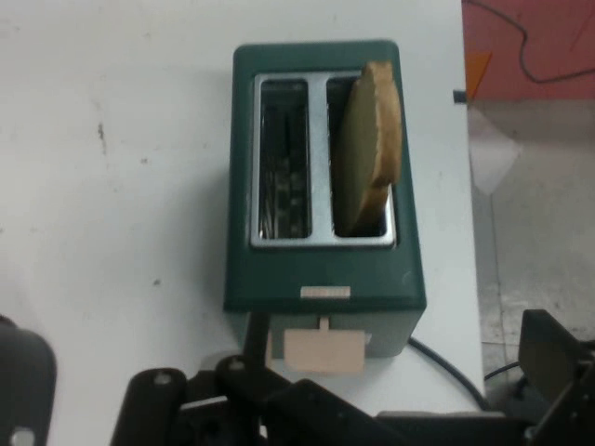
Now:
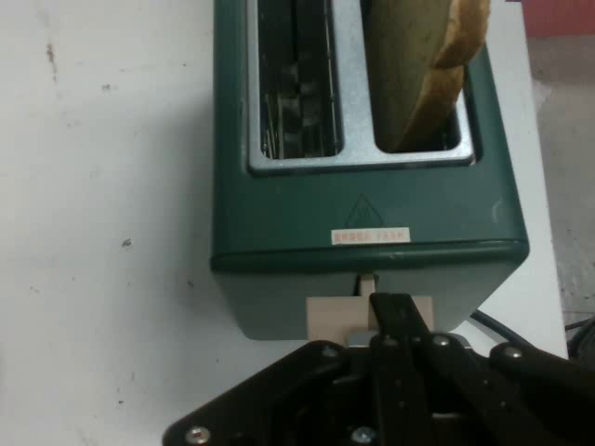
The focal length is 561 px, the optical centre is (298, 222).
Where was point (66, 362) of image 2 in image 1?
[109, 372]
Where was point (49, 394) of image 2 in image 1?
[96, 395]
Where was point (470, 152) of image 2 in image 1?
[393, 240]
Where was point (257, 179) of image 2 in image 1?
[255, 252]
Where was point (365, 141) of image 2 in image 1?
[326, 229]
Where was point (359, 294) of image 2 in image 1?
[319, 328]
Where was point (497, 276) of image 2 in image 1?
[410, 319]
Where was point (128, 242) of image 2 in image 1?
[158, 281]
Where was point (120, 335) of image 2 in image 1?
[150, 353]
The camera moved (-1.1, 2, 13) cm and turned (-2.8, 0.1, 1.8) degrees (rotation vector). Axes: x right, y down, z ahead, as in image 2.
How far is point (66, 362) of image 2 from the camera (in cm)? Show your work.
In image 1: (109, 372)
Lens distortion: small
Without the rotation = (109, 372) rotated by (2.8, -0.1, -1.8) degrees = (115, 349)
Shift in x = 115 - 66 = 49 px
Pixels from centre = 115 - 298 = -183 px
Depth = (focal length * move right - pixels from centre * move ahead) / shift = (561 * (-1.1) - (-183) * 13) / 49 = (-617.1 - (-2379)) / 49 = 1761.9 / 49 = 36.0 cm
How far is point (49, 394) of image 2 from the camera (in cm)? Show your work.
In image 1: (96, 395)
Lens distortion: small
Without the rotation = (96, 395) rotated by (2.8, -0.1, -1.8) degrees = (103, 372)
Shift in x = 103 - 49 = 54 px
Pixels from centre = 103 - 298 = -195 px
Depth = (focal length * move right - pixels from centre * move ahead) / shift = (561 * (-1.1) - (-195) * 13) / 54 = (-617.1 - (-2535)) / 54 = 1917.9 / 54 = 35.5 cm
